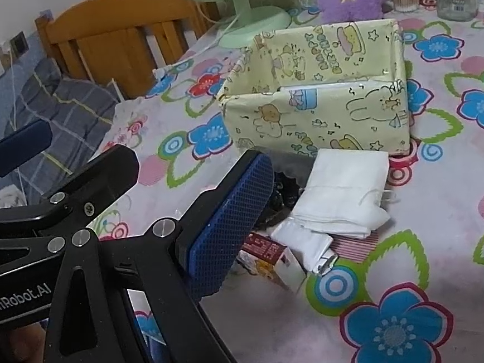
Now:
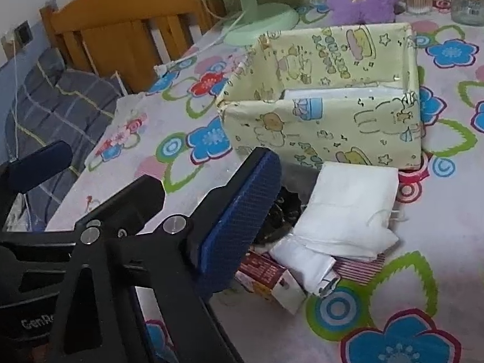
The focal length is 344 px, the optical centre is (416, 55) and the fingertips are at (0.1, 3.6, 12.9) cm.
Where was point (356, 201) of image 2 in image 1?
[350, 183]
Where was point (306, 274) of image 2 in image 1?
[306, 253]
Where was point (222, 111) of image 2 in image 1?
[223, 105]
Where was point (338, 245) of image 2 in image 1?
[334, 223]
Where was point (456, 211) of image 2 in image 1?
[445, 192]
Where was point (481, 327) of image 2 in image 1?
[472, 300]
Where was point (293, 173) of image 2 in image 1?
[290, 161]
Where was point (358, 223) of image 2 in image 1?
[352, 202]
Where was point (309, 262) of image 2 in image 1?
[308, 242]
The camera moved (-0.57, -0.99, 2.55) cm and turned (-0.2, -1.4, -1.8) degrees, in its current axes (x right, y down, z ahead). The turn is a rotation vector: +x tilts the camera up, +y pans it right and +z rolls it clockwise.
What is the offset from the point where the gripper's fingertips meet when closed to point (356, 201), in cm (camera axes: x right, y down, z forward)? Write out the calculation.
Match in image 1: (350, 183)
Lens distortion: too large to triangulate
Depth: about 25.2 cm
Right of the camera: about -4.8 cm
Down from the camera: about 11.5 cm
Offset = (right, down, depth) - fingertips = (-4.8, 11.5, 25.2) - (0.1, 3.6, 12.9) = (-4.9, 7.9, 12.3) cm
Is that point where the fingertips would close? no
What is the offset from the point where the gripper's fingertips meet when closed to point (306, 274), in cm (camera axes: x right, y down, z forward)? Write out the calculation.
Match in image 1: (306, 253)
Lens distortion: too large to triangulate
Depth: about 21.9 cm
Right of the camera: about -8.6 cm
Down from the camera: about 17.1 cm
Offset = (right, down, depth) - fingertips = (-8.6, 17.1, 21.9) - (0.1, 3.6, 12.9) = (-8.7, 13.5, 9.0) cm
Is that point where the fingertips would close? no
